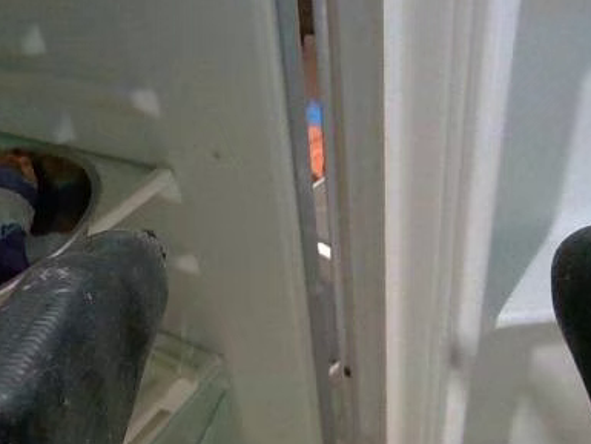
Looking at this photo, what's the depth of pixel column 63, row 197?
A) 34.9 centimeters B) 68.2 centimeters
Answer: A
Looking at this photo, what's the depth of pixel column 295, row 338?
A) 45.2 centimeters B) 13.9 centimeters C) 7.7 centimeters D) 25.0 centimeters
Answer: A
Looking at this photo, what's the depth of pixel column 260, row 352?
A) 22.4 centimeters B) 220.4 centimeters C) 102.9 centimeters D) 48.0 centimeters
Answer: D
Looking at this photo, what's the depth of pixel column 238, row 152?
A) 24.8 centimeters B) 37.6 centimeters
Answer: B
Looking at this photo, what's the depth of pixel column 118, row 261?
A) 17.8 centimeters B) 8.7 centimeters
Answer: B
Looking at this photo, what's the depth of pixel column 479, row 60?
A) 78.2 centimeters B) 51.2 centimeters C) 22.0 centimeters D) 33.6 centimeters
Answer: C
